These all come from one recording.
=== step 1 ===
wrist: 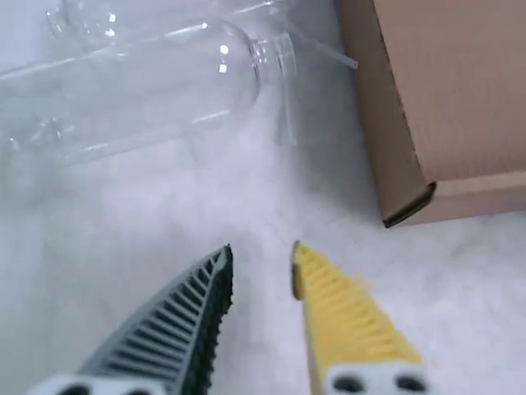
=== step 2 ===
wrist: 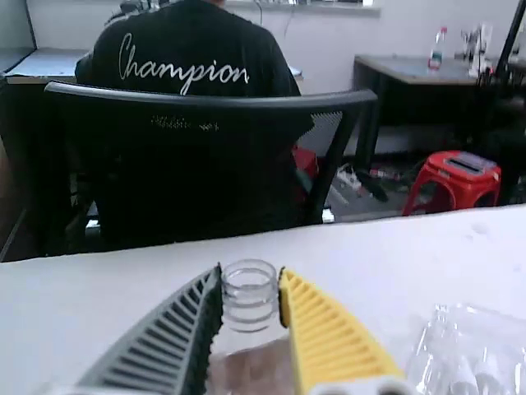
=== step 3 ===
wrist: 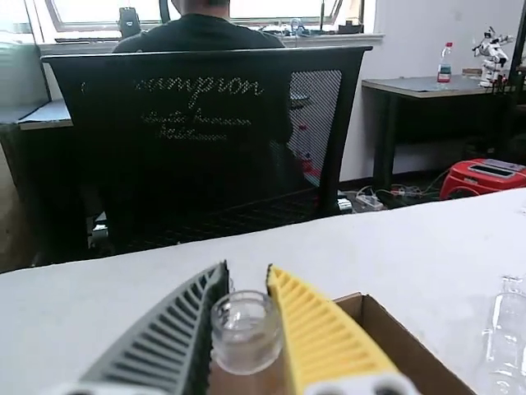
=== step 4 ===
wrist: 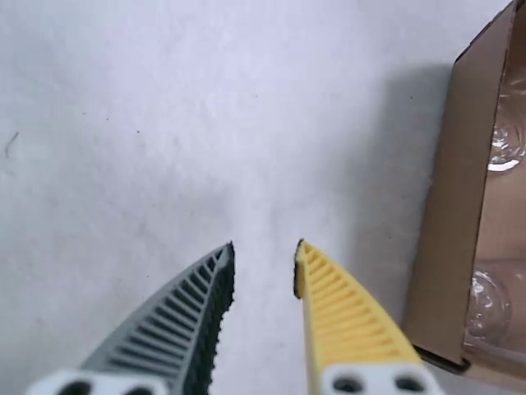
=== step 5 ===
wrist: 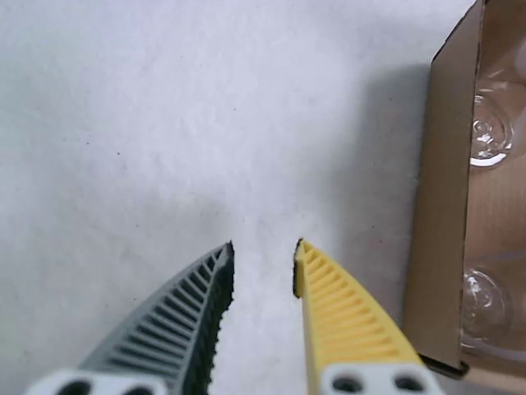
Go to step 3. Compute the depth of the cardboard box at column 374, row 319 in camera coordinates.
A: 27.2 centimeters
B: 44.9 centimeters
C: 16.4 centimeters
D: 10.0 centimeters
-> A: 27.2 centimeters
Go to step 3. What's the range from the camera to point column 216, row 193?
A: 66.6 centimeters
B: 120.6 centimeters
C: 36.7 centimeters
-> A: 66.6 centimeters
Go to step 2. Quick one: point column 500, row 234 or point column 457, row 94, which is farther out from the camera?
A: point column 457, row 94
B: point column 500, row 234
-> A: point column 457, row 94
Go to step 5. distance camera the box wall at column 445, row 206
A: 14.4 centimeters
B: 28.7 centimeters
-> A: 14.4 centimeters
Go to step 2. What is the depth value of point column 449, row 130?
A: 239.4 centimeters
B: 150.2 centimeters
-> A: 239.4 centimeters
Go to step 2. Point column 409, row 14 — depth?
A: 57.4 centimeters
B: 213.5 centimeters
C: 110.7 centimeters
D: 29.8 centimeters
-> B: 213.5 centimeters
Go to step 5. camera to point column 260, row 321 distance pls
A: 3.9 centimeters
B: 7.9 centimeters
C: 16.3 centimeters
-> C: 16.3 centimeters
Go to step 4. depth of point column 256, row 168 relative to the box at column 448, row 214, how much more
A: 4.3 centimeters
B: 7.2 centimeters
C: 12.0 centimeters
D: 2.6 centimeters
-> D: 2.6 centimeters
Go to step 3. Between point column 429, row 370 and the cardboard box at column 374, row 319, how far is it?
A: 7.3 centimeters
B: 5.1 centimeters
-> B: 5.1 centimeters
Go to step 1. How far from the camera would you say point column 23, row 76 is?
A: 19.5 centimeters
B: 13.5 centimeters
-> A: 19.5 centimeters
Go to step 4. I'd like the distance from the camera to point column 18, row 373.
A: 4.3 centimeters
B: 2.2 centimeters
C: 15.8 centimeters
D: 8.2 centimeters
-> C: 15.8 centimeters
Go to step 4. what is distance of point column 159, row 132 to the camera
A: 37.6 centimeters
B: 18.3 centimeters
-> B: 18.3 centimeters
